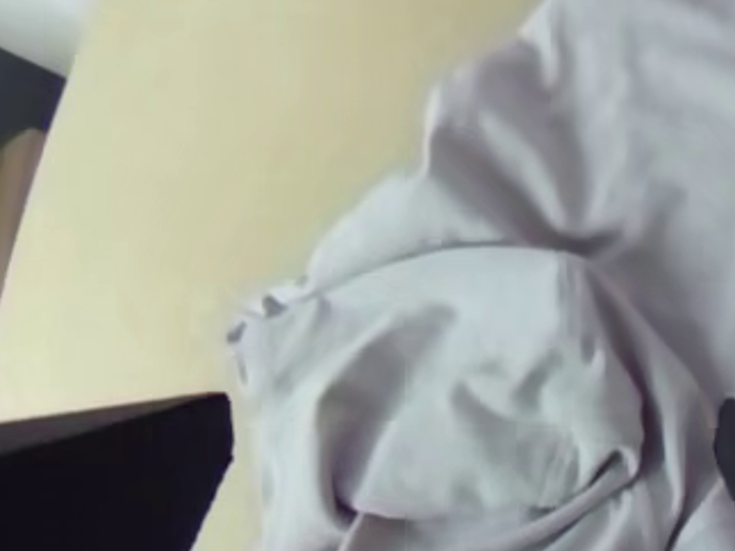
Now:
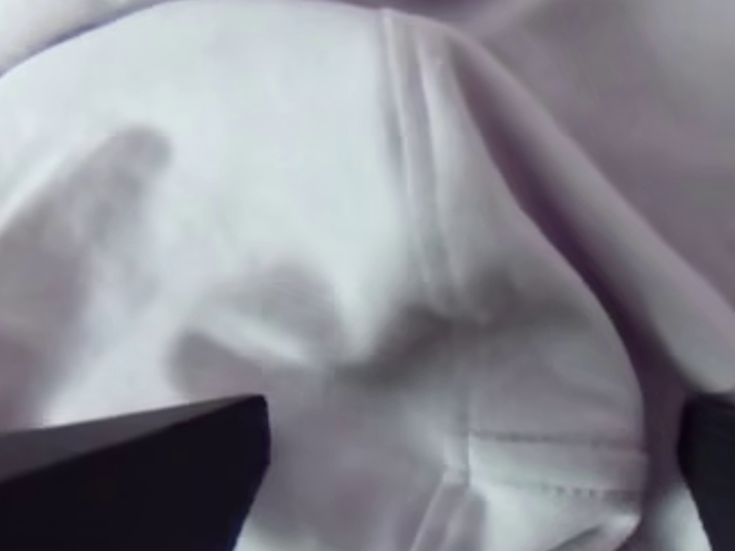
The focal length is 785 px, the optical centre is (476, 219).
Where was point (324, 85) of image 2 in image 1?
[534, 285]
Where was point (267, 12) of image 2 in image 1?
[510, 256]
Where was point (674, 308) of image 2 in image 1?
[667, 369]
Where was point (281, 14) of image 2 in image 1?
[516, 257]
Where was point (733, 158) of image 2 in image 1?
[699, 314]
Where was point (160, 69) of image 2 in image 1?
[460, 277]
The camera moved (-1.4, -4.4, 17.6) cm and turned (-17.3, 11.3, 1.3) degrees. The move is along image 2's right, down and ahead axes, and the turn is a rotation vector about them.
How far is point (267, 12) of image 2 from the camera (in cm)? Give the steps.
In image 1: (510, 256)
Lens distortion: too large to triangulate
Estimated depth ≈ 11.7 cm
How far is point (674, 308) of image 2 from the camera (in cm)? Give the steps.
In image 1: (667, 369)
Lens distortion: small
With the camera's turn undone = (667, 369) rotated by (17.3, -11.3, -1.3) degrees = (507, 126)
Shift in y = 126 - 308 = -182 px
Pixels from centre = 126 - 219 = -93 px
Depth = (focal length * move down - pixels from centre * move ahead) / shift = (785 * (-4.4) - (-93) * 17.6) / (-182) = (-3454 - (-1636.8)) / (-182) = -1817.2 / (-182) = 10.0 cm
